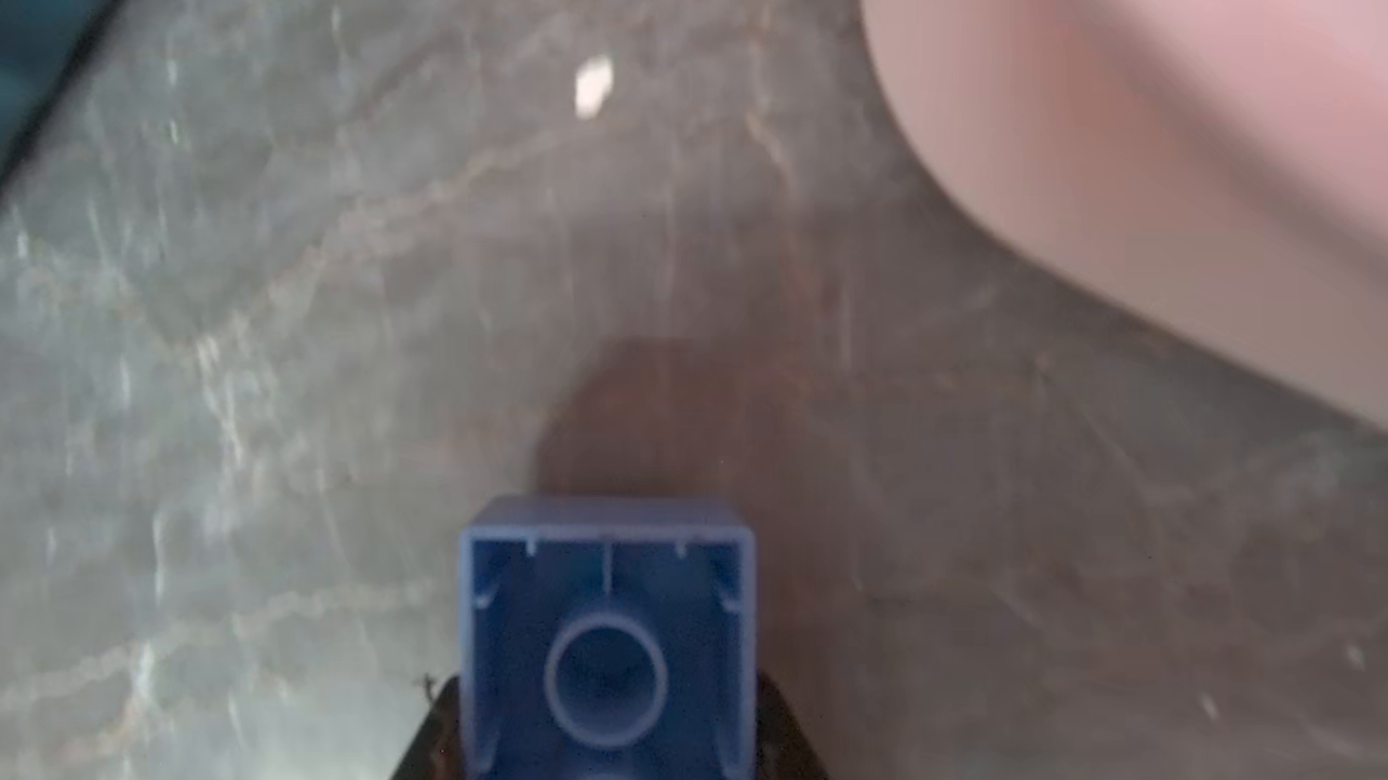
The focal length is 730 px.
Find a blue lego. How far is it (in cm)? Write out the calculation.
Pixel: (610, 589)
Edge pixels: (463, 735), (753, 735)
Size in pixels = 753 − 463 = 290 px
Real size ≈ 3.1 cm
Distance from the camera = focal length × real size ÷ size in pixels = 730 × 3.1 ÷ 290 = 7.8 cm
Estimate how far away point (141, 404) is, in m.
0.112
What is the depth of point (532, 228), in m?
0.107
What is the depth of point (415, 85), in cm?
11.0
